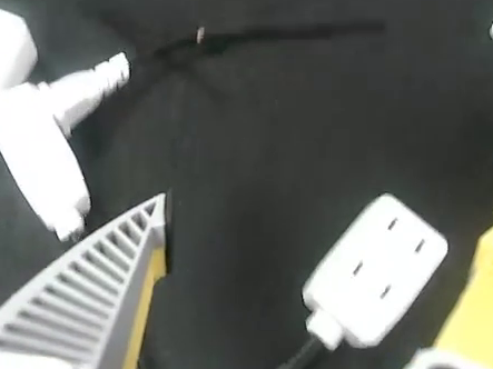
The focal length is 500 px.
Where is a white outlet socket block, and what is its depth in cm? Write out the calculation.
Position in the image: (374, 273)
Edges: (313, 348), (419, 216)
Size in pixels = sqrt((419 - 313)**2 + (348 - 216)**2) = 169 px
True size ~ 6.1 cm
Distance = focal length * true size / size in pixels = 500 * 6.1 / 169 = 18.0 cm
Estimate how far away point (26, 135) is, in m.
0.180
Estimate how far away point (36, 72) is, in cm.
21.8
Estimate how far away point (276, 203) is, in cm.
20.2
